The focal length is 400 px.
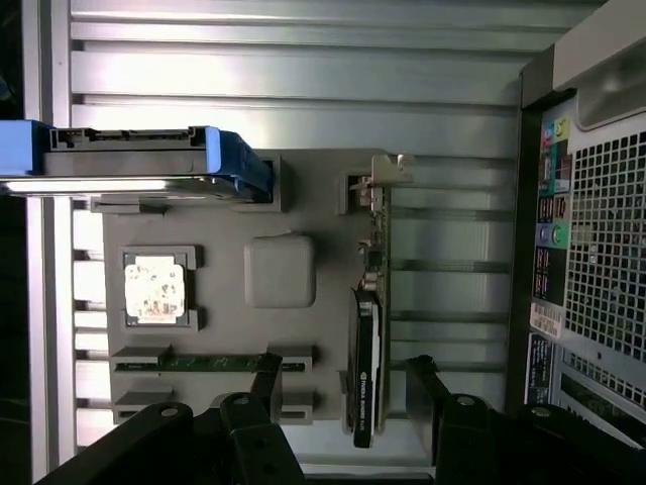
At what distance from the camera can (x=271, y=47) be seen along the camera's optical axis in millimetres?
297

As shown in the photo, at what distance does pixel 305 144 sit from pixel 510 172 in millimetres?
156

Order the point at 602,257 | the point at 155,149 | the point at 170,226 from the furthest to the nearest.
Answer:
the point at 170,226 → the point at 602,257 → the point at 155,149

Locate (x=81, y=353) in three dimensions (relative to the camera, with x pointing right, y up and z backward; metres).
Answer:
(-0.195, -0.086, -0.319)

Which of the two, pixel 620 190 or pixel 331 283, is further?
pixel 331 283

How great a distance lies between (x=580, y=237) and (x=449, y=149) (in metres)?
0.110

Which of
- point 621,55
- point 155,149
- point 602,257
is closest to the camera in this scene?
point 155,149

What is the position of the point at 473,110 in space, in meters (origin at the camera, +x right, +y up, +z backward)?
(0.114, 0.102, -0.296)

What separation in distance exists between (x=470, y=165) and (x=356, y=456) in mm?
247

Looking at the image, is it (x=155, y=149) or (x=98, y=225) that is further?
(x=98, y=225)

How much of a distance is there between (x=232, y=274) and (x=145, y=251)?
6.5 centimetres

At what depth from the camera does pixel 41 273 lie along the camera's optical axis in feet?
1.016

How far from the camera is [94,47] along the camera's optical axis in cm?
30.2

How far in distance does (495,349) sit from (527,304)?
0.044 m

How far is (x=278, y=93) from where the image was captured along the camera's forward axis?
299mm

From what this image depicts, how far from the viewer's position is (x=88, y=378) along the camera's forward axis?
317mm

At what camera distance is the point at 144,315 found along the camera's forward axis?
0.953ft

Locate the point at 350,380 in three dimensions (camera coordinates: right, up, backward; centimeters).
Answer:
(1.9, -8.6, -25.7)

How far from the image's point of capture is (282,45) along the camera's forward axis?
29.7 centimetres

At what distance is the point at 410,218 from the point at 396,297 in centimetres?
6.2

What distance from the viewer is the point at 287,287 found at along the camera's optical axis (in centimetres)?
16.1

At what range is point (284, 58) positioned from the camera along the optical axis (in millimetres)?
298

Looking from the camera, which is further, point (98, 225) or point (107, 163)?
point (98, 225)
